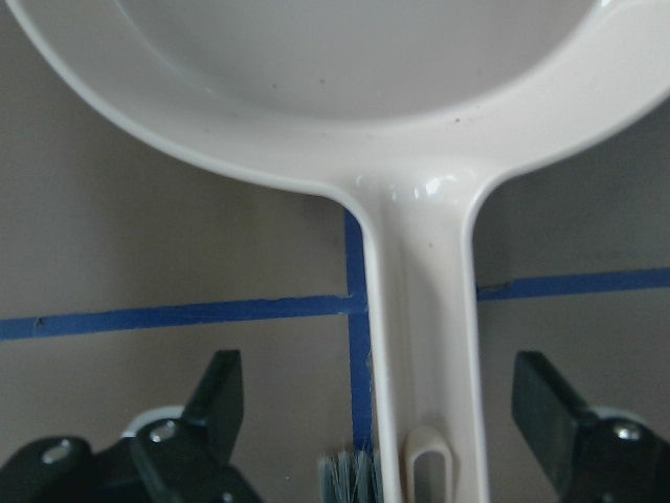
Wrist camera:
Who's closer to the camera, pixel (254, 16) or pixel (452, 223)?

Pixel (452, 223).

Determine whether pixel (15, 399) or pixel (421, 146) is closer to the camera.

Pixel (421, 146).

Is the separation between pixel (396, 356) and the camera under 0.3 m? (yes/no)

Yes.

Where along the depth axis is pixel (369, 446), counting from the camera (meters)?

0.220 m.

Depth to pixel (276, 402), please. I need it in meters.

0.216 m.

